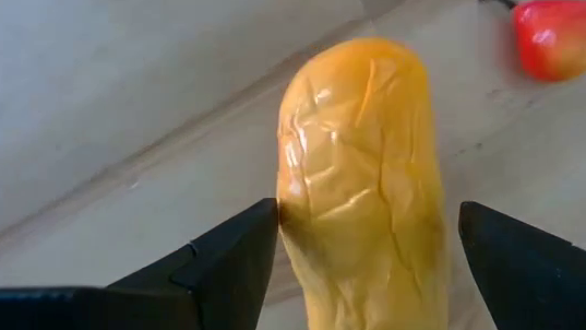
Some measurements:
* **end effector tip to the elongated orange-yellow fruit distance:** 16 mm
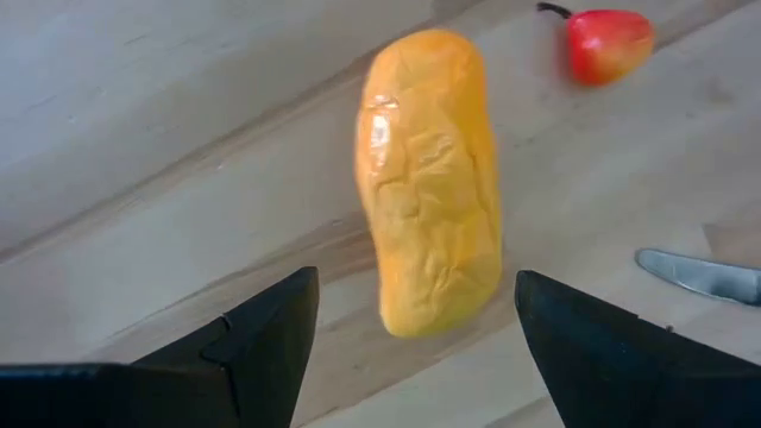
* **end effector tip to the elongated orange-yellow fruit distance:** 38 mm
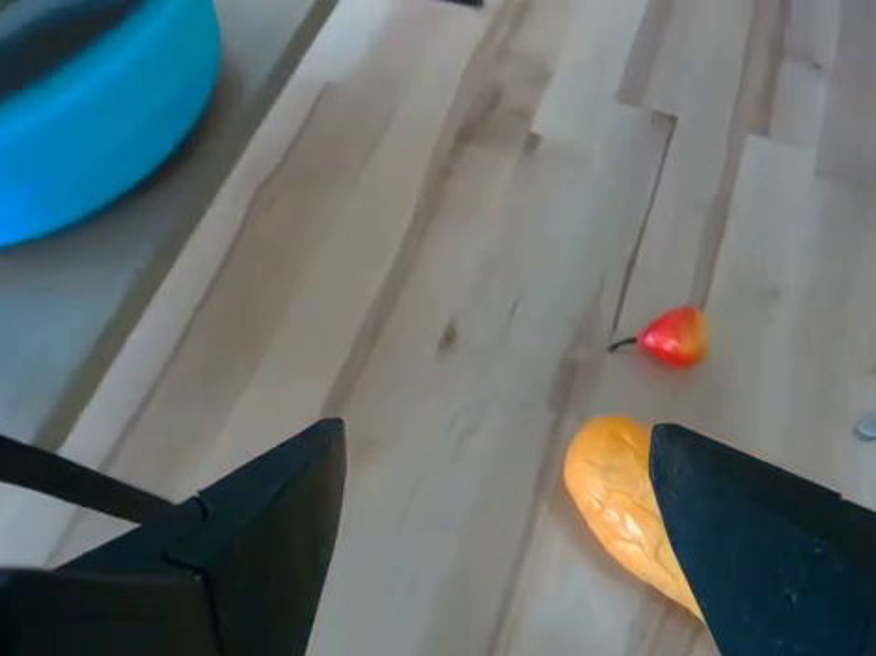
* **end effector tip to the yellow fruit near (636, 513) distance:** 159 mm
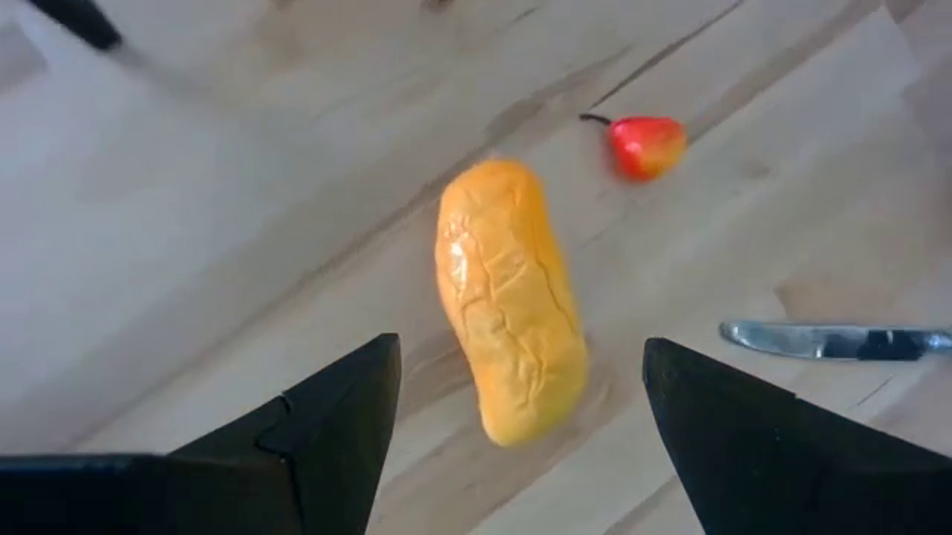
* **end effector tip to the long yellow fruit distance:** 73 mm
